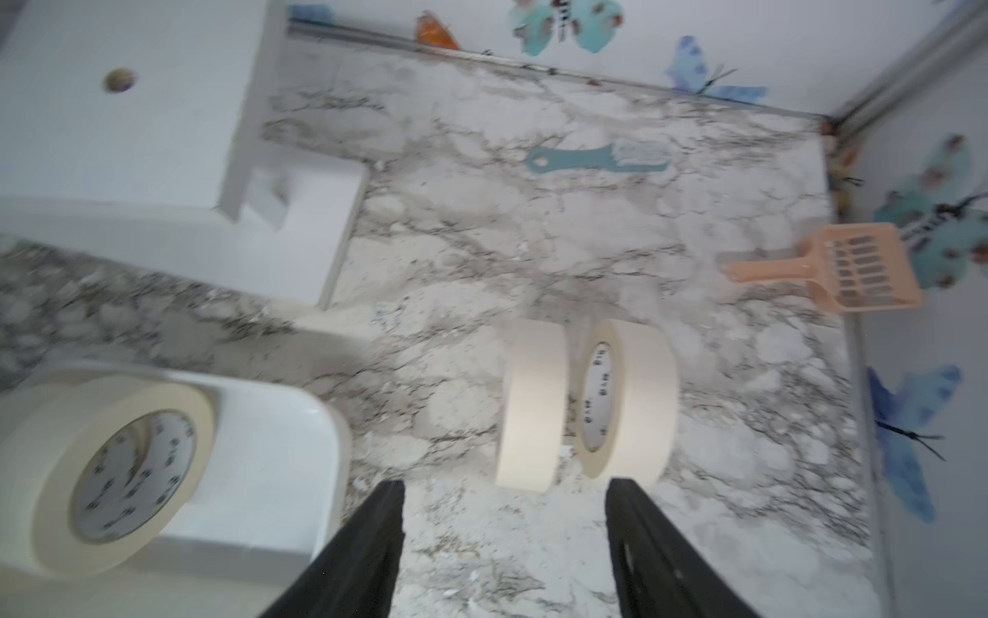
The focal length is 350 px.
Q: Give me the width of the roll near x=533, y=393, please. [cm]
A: 4.0
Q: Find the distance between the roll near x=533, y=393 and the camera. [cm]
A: 21.3
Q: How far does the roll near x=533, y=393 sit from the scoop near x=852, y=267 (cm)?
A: 40.7
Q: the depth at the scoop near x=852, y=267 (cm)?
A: 37.3
